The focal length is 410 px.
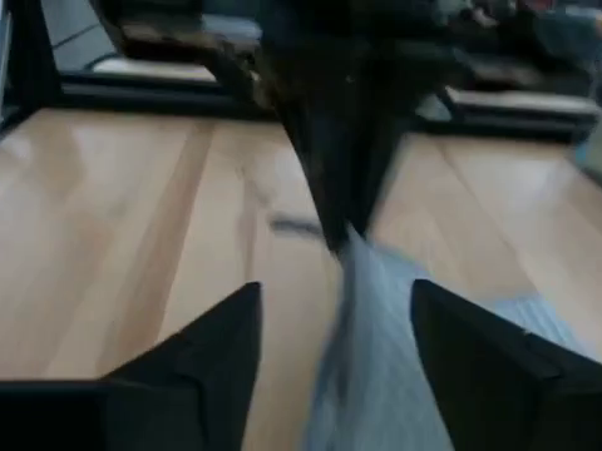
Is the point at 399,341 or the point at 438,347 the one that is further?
the point at 399,341

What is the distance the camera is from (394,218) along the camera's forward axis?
0.31 meters

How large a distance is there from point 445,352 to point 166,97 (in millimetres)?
415

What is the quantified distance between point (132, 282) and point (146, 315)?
2.7cm

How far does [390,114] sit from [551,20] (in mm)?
66

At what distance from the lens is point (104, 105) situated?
0.42 metres

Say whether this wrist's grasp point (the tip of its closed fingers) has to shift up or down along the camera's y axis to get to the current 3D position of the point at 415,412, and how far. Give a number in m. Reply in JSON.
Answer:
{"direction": "down", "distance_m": 0.066}

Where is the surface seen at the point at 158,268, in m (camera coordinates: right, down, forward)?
(-0.086, 0.026, 0.244)

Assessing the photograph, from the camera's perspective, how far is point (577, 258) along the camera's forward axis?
29.6 centimetres

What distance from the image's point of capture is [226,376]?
7.0cm

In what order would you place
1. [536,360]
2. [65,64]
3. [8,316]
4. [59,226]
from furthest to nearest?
[65,64] → [59,226] → [8,316] → [536,360]

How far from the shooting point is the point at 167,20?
14.3 cm

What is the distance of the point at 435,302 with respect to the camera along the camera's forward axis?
0.294 ft

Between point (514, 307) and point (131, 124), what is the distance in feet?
1.21

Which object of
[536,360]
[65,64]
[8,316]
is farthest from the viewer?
[65,64]

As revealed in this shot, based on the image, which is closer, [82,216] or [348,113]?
[348,113]

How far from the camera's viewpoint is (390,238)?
29.3cm

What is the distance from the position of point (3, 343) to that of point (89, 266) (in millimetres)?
61

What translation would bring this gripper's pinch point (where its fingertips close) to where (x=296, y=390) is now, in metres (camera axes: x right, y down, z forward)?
(-0.012, 0.058, 0.080)

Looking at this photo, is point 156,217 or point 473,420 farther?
point 156,217

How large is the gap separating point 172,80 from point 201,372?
0.45 metres

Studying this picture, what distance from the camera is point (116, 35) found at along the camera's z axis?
149 millimetres

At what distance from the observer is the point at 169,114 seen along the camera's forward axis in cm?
43.0

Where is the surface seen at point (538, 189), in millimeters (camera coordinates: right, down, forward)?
(221, -33, 377)

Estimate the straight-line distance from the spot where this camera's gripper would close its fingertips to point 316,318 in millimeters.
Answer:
120

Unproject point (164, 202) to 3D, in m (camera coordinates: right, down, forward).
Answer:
(-0.101, -0.017, 0.300)

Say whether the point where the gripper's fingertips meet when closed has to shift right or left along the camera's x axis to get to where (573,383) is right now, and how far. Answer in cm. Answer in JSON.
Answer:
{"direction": "right", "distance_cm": 2.8}
